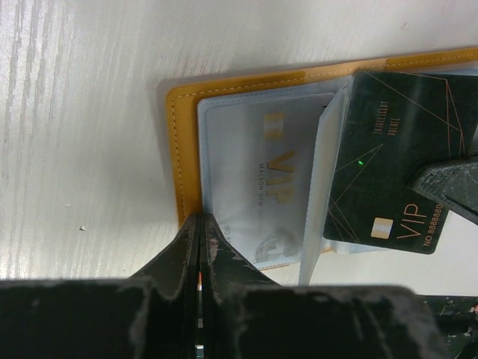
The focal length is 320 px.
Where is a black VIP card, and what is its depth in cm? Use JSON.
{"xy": [414, 114], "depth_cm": 14.0}
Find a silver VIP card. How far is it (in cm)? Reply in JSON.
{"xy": [258, 125], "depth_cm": 14.0}
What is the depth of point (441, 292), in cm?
24.3
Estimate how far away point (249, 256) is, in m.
0.170
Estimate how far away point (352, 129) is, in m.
0.148
